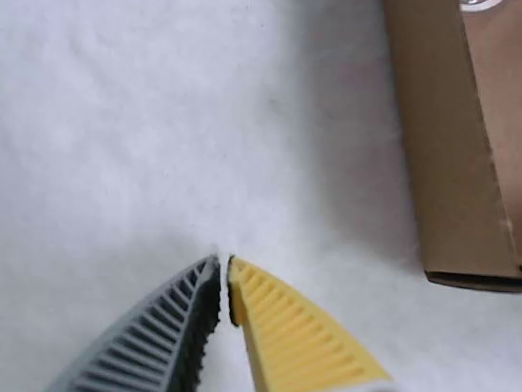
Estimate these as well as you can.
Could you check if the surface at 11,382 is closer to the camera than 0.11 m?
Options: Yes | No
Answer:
No
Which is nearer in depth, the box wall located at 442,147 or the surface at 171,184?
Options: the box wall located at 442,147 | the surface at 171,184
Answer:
the box wall located at 442,147
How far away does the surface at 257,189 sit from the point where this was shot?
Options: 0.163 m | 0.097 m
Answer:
0.163 m
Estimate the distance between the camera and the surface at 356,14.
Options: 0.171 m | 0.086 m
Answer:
0.171 m
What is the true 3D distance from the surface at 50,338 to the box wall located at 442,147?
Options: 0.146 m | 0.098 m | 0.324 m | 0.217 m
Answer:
0.146 m
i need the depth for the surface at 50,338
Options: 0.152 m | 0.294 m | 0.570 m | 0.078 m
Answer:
0.152 m
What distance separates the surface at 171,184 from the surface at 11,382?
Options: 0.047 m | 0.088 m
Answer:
0.088 m
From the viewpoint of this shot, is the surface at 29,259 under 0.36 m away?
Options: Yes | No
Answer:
Yes
